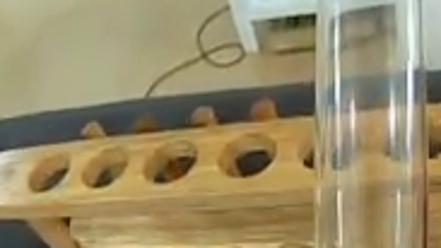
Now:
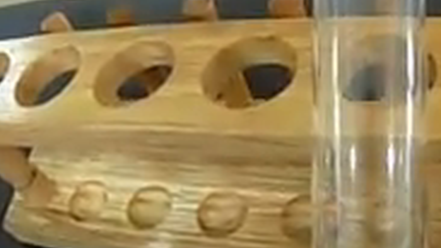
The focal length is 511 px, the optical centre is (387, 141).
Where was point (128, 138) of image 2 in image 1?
[165, 205]
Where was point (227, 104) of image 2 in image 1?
[235, 176]
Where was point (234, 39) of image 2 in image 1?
[234, 136]
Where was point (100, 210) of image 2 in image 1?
out of view
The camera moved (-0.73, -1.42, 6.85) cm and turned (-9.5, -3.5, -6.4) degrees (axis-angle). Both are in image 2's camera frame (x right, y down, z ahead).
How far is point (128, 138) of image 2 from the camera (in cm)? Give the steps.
Same point in image 1: (165, 205)
Lens distortion: too large to triangulate
Depth by eye ≈ 10.5 cm
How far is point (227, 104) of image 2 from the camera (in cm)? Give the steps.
Same point in image 1: (235, 176)
Lens distortion: too large to triangulate
Depth by eye ≈ 10.9 cm
